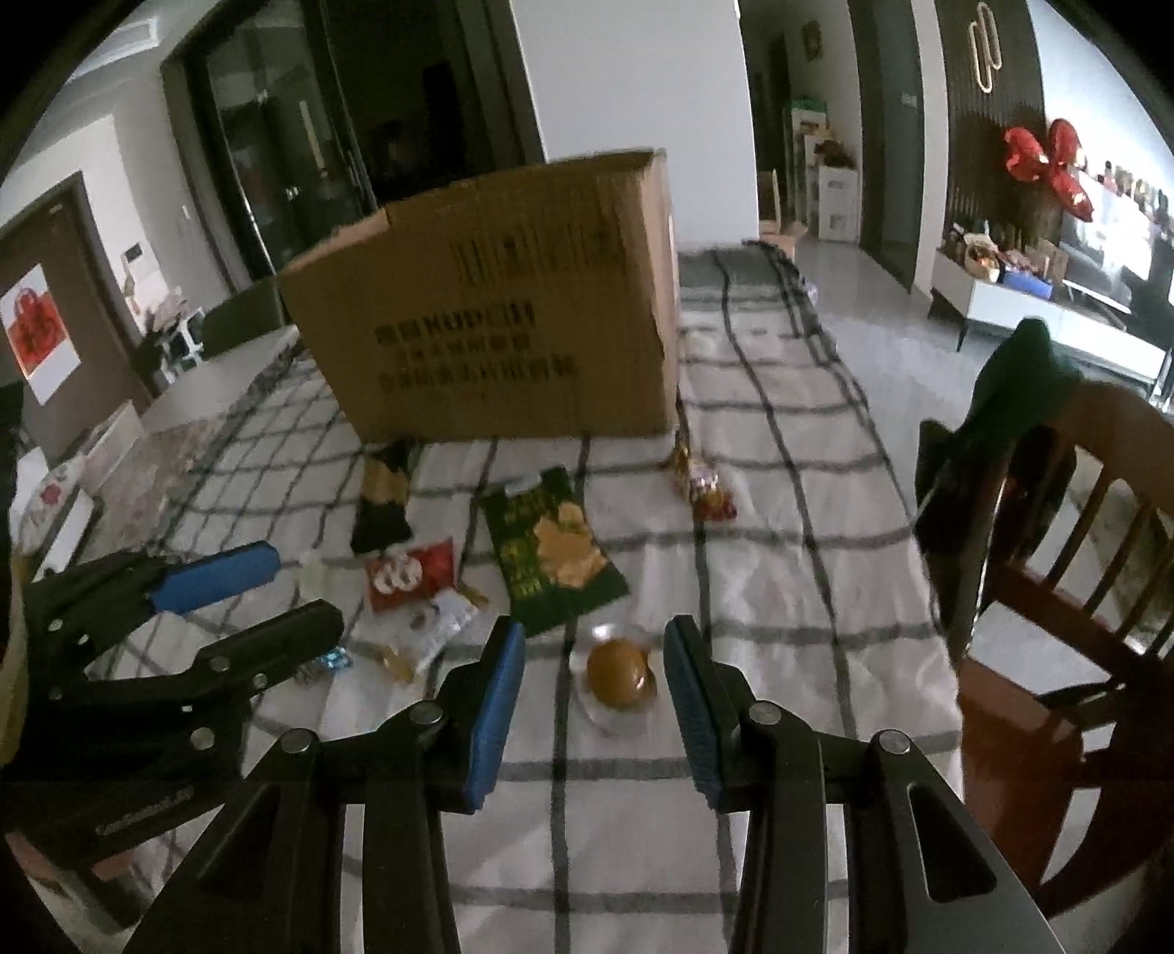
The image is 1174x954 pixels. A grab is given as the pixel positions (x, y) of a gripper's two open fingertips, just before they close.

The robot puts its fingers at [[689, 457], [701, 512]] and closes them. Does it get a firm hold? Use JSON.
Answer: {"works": false, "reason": "too_narrow"}

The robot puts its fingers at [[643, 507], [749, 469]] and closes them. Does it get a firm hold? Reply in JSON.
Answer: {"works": true}

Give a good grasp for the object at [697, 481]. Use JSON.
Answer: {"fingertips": [[661, 498], [726, 469]]}

